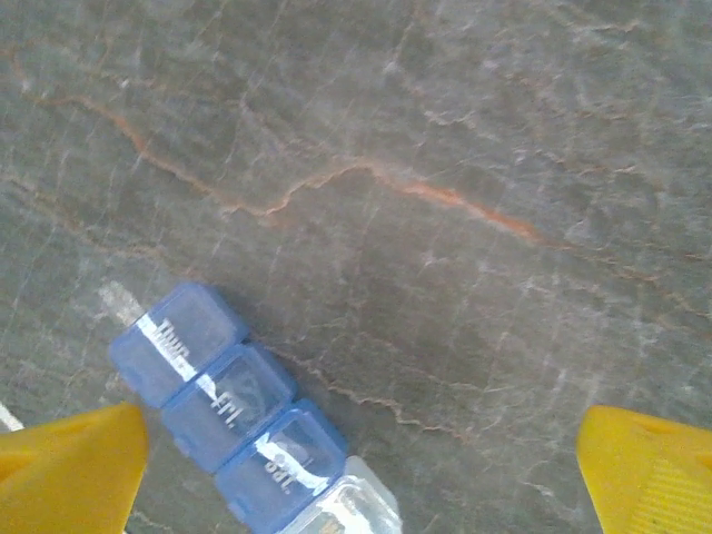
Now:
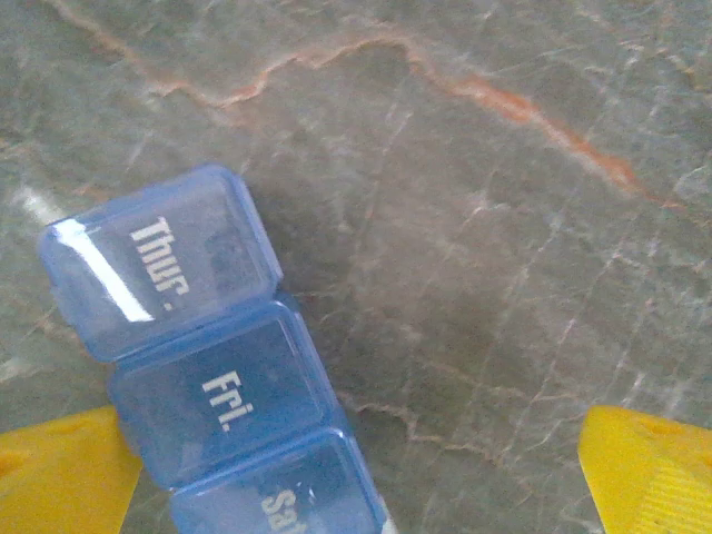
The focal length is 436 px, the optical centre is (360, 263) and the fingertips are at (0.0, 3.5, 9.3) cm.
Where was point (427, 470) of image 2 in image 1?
[413, 445]
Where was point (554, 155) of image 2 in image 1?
[475, 223]
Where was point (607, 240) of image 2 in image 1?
[522, 276]
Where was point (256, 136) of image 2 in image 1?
[284, 231]
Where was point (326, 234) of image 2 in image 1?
[331, 286]
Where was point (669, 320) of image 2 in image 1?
[578, 329]
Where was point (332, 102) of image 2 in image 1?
[329, 206]
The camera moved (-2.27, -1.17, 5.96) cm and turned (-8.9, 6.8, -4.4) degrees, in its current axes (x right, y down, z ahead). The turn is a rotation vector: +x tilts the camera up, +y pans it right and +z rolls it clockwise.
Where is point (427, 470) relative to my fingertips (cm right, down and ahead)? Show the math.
In image 1: (413, 445)
Lens distortion: small
Corrected for the turn = (413, 445) rotated by (8.9, -6.8, 4.4) degrees = (349, 370)
Parallax in y = 370 - 470 = -100 px
Pixels from centre = 370 - 263 = 107 px
Depth = (focal length * move down - pixels from centre * move ahead) / parallax = (436 * (-1.17) - 107 * 5.96) / (-100) = (-510.12 - 637.72) / (-100) = -1147.84 / (-100) = 11.5 cm
Right of the camera = (x - centre x) * depth / focal length = (427 - 360) * 11.5 / 436 = 1.8 cm
Down from the camera = (y - centre y) * depth / focal length = (470 - 263) * 11.5 / 436 = 5.5 cm
From the fingertips = (right, down, depth) - fingertips = (1.8, 5.5, 11.5) - (0.0, 3.5, 9.3) = (1.8, 2.0, 2.2) cm
Would closing now pinch that exact spot? no
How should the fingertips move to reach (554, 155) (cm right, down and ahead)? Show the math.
In image 1: (475, 223)
Lens distortion: small
Corrected for the turn = (475, 223) rotated by (8.9, -6.8, 4.4) degrees = (429, 162)
Parallax in x = 429 - 554 = -125 px
Pixels from centre = 429 - 360 = 69 px
Depth = (focal length * move right - pixels from centre * move ahead) / parallax = (436 * (-2.27) - 69 * 5.96) / (-125) = (-989.72 - 411.24) / (-125) = -1400.96 / (-125) = 11.2 cm
Right of the camera = (x - centre x) * depth / focal length = (554 - 360) * 11.2 / 436 = 5.0 cm
Down from the camera = (y - centre y) * depth / focal length = (155 - 263) * 11.2 / 436 = -2.8 cm
From the fingertips = (right, down, depth) - fingertips = (5.0, -2.8, 11.2) - (0.0, 3.5, 9.3) = (5.0, -6.3, 1.9) cm
Would closing now pinch that exact spot? no
